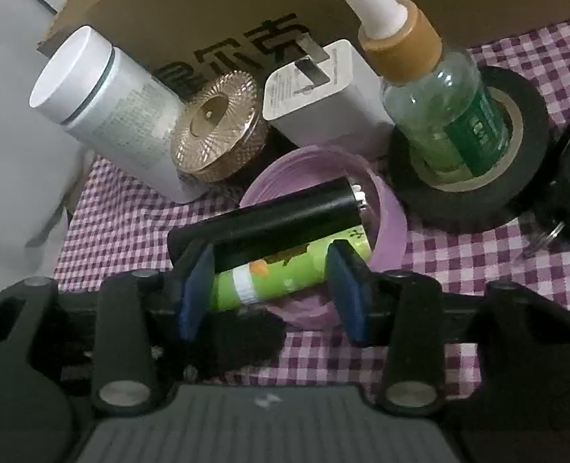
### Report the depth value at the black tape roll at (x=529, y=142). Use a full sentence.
The camera is separated from the black tape roll at (x=529, y=142) by 0.155 metres.

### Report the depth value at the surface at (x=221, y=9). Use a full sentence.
The camera is separated from the surface at (x=221, y=9) by 0.209 metres.

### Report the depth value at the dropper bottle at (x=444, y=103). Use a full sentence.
The camera is separated from the dropper bottle at (x=444, y=103) by 0.137 metres.

